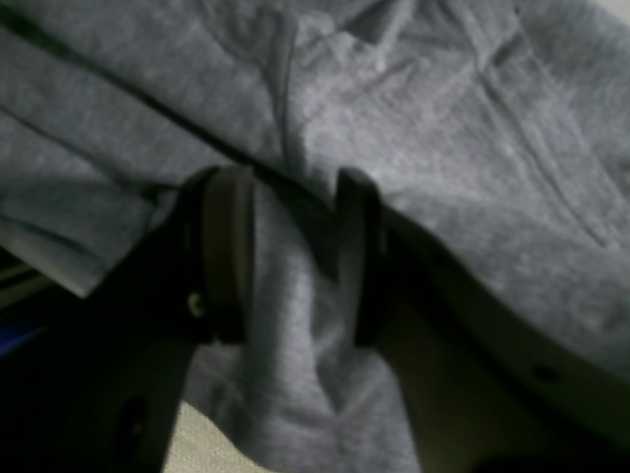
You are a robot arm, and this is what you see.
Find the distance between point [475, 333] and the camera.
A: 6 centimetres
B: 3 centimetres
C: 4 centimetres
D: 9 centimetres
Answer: A
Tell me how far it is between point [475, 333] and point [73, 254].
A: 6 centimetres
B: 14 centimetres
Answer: B
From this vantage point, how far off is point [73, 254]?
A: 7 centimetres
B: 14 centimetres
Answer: B
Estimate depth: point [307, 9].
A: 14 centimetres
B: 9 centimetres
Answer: A
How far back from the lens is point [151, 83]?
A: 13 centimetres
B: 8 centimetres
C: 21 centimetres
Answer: A
